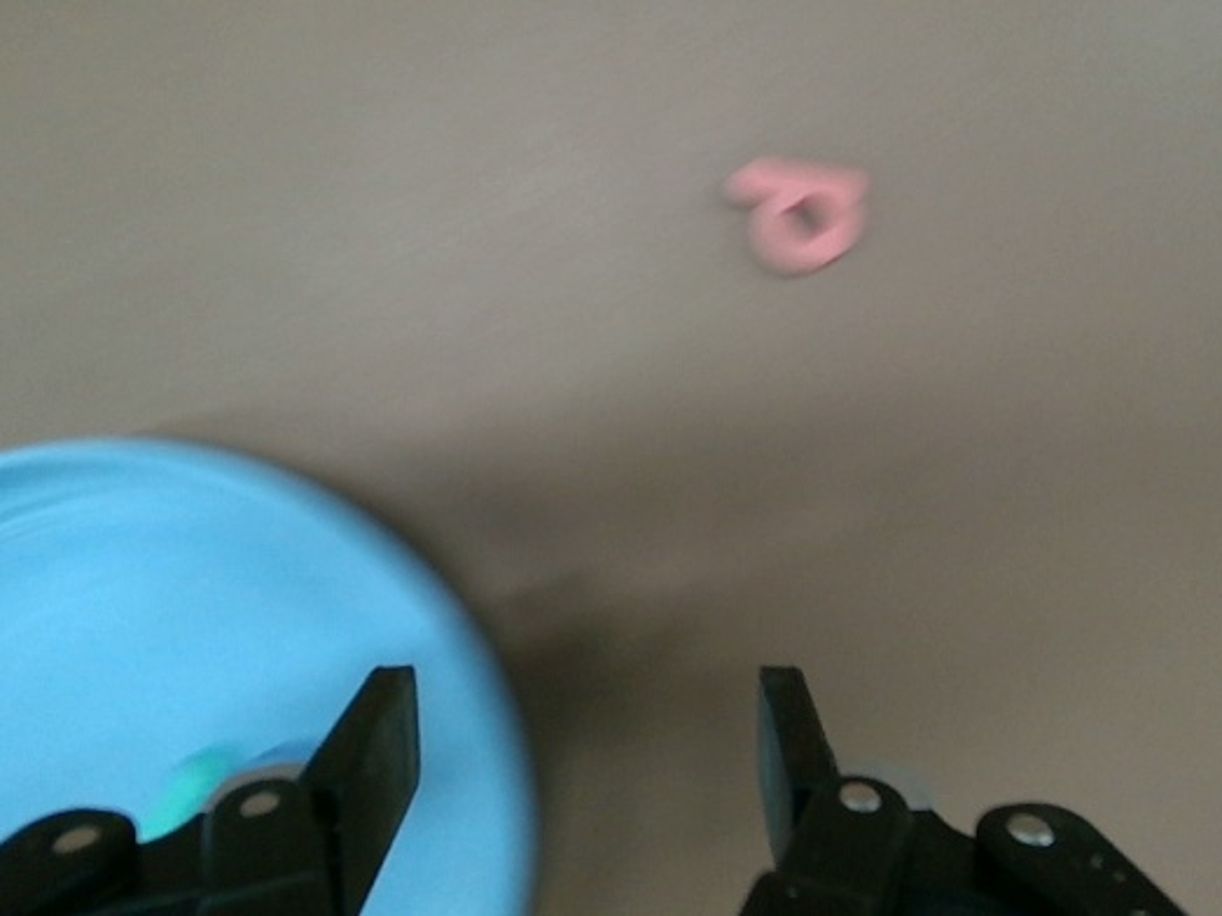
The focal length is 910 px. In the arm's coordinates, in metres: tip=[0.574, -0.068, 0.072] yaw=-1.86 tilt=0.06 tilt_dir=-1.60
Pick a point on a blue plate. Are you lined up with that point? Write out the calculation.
Blue plate: at (134, 622)
Where the gripper would land: (587, 575)
Error right in the image ≈ -0.116 m
Error up in the image ≈ -0.005 m
Image right, in the arm's axes = (cos(yaw), sin(yaw)) = (cos(-1.86), sin(-1.86)) = (-0.285, -0.958)
Image up, in the arm's axes = (-sin(yaw), cos(yaw)) = (0.958, -0.285)
Move = error right × image right + error up × image up = -0.116 × (-0.285, -0.958) + (-0.005) × (0.958, -0.285) = (0.028, 0.113) m
New position = tip + move = (0.574, -0.068) + (0.028, 0.113) = (0.602, 0.045) m
Length of the move = √(0.028² + 0.113²) = 0.116 m
Lined up (within 0.02 m)? 0.116 ≥ 0.02, so no
